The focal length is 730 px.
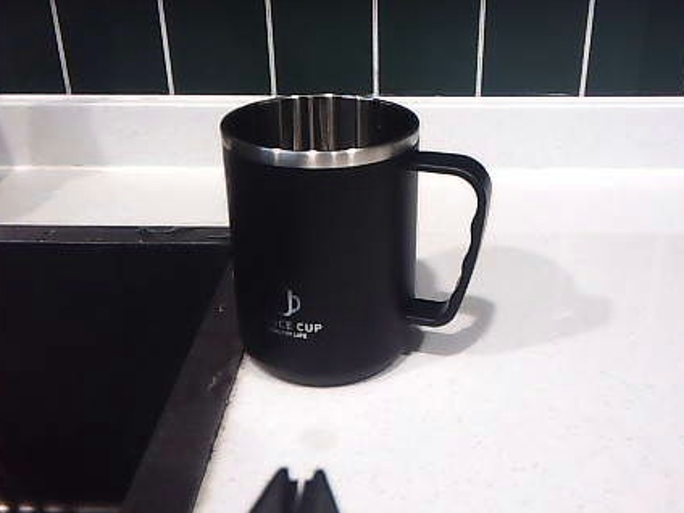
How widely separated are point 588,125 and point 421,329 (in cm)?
25.6

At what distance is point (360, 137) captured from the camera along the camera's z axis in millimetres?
347

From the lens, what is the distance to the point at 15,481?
53.1 centimetres

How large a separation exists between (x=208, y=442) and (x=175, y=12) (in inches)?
13.76

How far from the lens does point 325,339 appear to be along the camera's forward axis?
0.314 meters

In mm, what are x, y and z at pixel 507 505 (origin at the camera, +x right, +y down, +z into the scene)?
(59, 88, 264)

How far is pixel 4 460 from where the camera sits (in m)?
0.524

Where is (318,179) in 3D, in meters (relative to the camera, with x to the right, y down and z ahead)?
(-0.009, -0.029, 0.280)

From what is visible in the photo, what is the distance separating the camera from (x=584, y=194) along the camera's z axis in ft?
1.677

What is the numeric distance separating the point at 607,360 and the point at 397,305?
103mm

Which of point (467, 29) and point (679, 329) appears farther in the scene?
point (467, 29)

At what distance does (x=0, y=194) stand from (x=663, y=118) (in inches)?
18.93

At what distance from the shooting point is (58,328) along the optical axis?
476 mm

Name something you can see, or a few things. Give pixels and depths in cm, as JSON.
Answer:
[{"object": "mug", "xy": [323, 241], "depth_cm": 29.3}]

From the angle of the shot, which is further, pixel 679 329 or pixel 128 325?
pixel 128 325

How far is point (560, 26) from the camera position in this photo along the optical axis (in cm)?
51.4

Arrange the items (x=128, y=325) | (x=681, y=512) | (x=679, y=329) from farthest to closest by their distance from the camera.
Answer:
1. (x=128, y=325)
2. (x=679, y=329)
3. (x=681, y=512)

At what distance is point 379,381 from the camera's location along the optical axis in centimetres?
32.9
